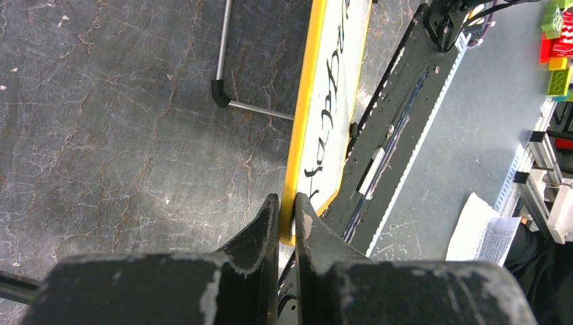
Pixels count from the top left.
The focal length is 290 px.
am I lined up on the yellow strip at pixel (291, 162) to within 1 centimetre no
